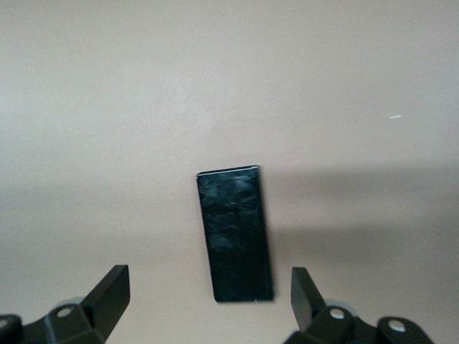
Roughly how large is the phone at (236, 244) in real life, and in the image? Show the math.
Real size ≈ 15.7 cm
Edges: (227, 169), (243, 301)
Size in the image = sqrt((243 - 227)^2 + (301 - 169)^2) = 133 px
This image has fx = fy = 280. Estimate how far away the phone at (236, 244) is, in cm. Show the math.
Depth = focal length * real size / size in the image = 280 * 15.7 / 133 = 33.1 cm
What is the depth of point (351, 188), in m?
0.297
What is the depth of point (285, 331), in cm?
32.8
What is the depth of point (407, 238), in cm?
29.3
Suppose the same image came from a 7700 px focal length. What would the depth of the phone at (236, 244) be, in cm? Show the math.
Depth = focal length * real size / size in the image = 7700 * 15.7 / 133 = 908.9 cm
